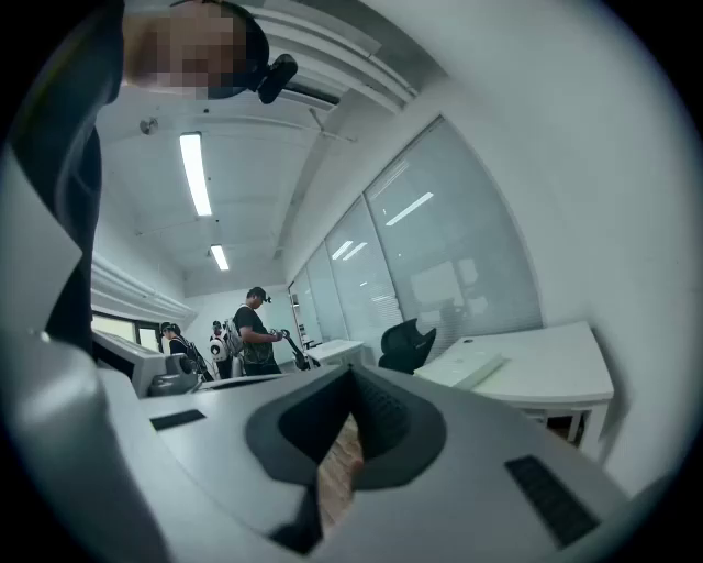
distance pixel (x=361, y=284) and pixel (x=375, y=290)
Report lengths in m. Use a full sentence. The real-world distance between pixel (x=361, y=284) and pixel (x=375, y=290) is approximately 0.23m.
How much farther from the viewer is pixel (x=269, y=265) than pixel (x=361, y=284)? Report lengths in m. Use a full sentence. Measured from the camera, pixel (x=269, y=265) sits behind pixel (x=361, y=284) by 2.78m.
Depth to pixel (x=375, y=290), please. Report lengths in m. Use a full sentence. Looking through the camera, pixel (x=375, y=290) is about 1.77m away.
does pixel (x=321, y=335) exceed 1.5m in distance from the camera
Answer yes or no. yes
Can you tell me whether pixel (x=442, y=363) or pixel (x=261, y=209) is closer to the camera? Use a full sentence. In the depth comparison of pixel (x=442, y=363) and pixel (x=261, y=209), the closer one is pixel (x=442, y=363).
